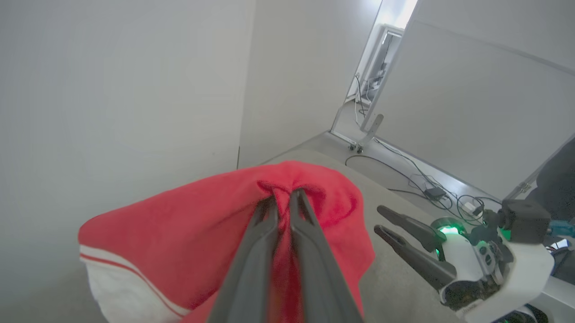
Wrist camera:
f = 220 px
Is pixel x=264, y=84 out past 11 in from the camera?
Yep.
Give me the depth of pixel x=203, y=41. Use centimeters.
38.2 cm.
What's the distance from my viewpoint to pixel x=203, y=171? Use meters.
0.560 m.
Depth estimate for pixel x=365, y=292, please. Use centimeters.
34.9 cm.
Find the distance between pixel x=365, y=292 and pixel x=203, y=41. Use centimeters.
49.7 cm.
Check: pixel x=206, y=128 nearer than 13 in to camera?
Nope.
